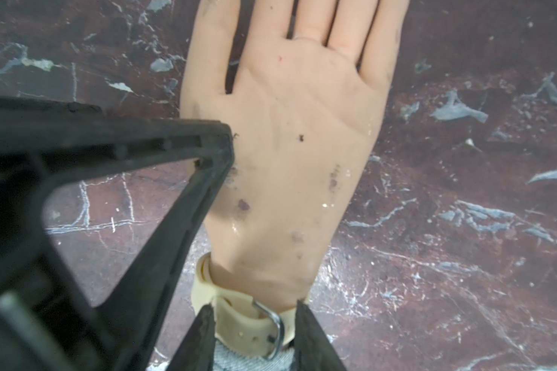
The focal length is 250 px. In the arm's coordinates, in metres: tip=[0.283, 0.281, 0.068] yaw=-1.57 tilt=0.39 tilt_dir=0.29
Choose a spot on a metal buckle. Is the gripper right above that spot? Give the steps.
Metal buckle: at (277, 341)
Spot straight below the gripper: (266, 254)
Gap right in the picture ≈ 0.009 m
Gap up in the picture ≈ -0.014 m
Picture right, in the arm's axes = (cos(yaw), sin(yaw)) = (cos(-1.57), sin(-1.57)) = (0.001, -1.000)
Picture up, in the arm's axes = (-sin(yaw), cos(yaw)) = (1.000, 0.001)
Move = gap right × picture right + gap up × picture up = 0.009 × (0.001, -1.000) + (-0.014) × (1.000, 0.001) = (-0.014, -0.009) m
New position = tip + move = (0.283, 0.281) + (-0.014, -0.009) = (0.269, 0.272) m
Distance to move = √((-0.014)² + (-0.009)²) = 0.017 m
Lined up (within 0.02 m)? 0.017 < 0.02, so yes
